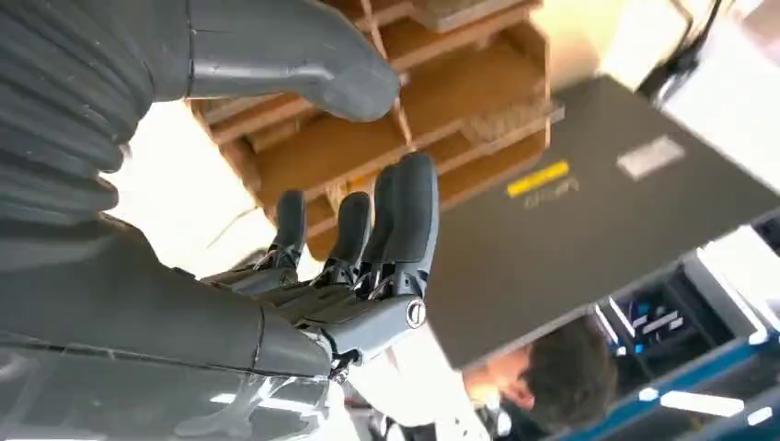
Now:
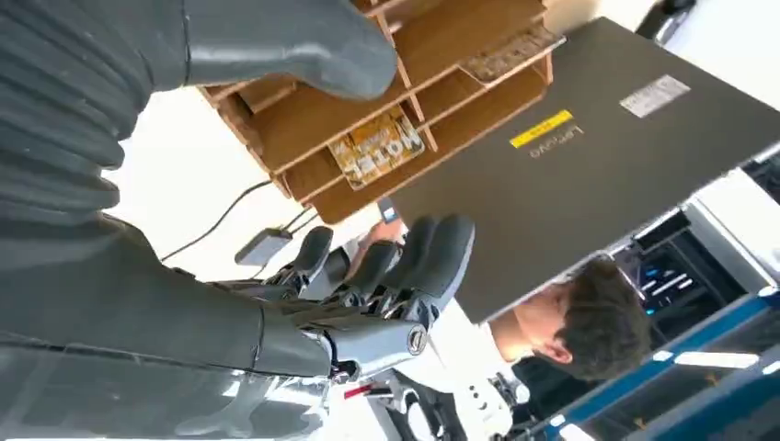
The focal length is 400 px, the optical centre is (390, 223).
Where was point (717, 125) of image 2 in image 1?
[710, 191]
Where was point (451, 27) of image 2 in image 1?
[455, 85]
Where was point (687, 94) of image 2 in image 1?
[682, 156]
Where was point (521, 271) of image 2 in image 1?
[507, 321]
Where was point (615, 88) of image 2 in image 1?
[613, 144]
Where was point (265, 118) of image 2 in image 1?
[266, 156]
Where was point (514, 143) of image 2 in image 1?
[511, 191]
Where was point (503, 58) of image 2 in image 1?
[503, 122]
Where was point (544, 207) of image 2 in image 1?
[535, 257]
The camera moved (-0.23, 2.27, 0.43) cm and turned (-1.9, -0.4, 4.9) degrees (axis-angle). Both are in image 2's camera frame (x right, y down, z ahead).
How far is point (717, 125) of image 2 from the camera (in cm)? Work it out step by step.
Match in image 1: (710, 191)
Lens distortion: small
With the camera's turn undone = (710, 191) rotated by (1.9, 0.4, -4.9) degrees = (711, 150)
Disparity in y = 150 - 125 = 25 px
Pixels from centre = 150 - 223 = -73 px
Depth = (focal length * move down - pixels from centre * move ahead) / disparity = (400 * 2.27 - (-73) * 0.43) / 25 = (908 - (-31.39)) / 25 = 939.39 / 25 = 37.6 cm
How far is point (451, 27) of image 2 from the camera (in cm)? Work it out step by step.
Match in image 1: (455, 85)
Lens distortion: small
With the camera's turn undone = (455, 85) rotated by (1.9, 0.4, -4.9) degrees = (446, 65)
Disparity in y = 65 - 27 = 38 px
Pixels from centre = 65 - 223 = -158 px
Depth = (focal length * move down - pixels from centre * move ahead) / disparity = (400 * 2.27 - (-158) * 0.43) / 38 = (908 - (-67.94)) / 38 = 975.94 / 38 = 25.7 cm
